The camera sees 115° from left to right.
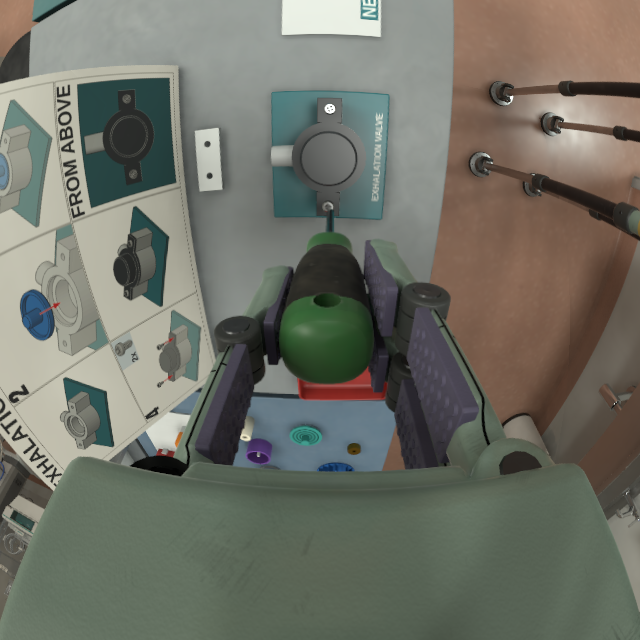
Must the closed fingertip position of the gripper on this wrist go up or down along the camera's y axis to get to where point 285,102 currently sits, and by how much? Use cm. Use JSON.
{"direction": "up", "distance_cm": 21.2}

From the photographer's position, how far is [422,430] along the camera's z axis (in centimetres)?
7.9

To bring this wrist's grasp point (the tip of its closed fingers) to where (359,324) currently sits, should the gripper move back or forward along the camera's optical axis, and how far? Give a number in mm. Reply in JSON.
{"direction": "back", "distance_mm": 33}

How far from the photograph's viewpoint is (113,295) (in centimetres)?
28.2

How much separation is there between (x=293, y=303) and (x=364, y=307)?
0.078 feet

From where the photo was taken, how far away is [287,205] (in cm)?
32.9

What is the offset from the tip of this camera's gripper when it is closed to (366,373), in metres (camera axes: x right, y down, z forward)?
(0.065, 0.085, 0.329)

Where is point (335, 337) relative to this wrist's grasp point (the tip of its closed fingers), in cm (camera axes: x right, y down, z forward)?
(0.1, 1.2, -3.5)

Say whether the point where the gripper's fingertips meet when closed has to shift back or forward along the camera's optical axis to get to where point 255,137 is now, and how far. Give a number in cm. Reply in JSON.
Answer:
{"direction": "forward", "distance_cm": 16.3}

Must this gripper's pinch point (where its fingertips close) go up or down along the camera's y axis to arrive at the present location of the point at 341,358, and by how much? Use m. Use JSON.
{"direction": "down", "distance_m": 0.019}

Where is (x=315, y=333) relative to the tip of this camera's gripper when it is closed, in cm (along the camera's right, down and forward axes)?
(-0.5, 1.1, -3.5)

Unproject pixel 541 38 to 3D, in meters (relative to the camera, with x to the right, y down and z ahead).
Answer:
(0.838, -1.065, 0.647)

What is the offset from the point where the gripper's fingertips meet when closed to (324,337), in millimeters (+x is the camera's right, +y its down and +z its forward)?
(-2, 12, -35)

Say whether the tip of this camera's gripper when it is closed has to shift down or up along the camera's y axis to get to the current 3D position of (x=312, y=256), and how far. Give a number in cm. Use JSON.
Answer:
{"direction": "up", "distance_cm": 2.1}

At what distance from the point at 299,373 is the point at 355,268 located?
5.2 cm

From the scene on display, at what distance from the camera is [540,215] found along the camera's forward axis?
1053mm

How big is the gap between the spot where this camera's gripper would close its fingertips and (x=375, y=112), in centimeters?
25.2

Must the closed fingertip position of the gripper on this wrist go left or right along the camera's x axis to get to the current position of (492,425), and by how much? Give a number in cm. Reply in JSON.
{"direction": "right", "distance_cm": 3.0}

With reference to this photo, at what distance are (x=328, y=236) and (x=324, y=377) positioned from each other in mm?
91

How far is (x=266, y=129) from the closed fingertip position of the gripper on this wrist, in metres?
0.26
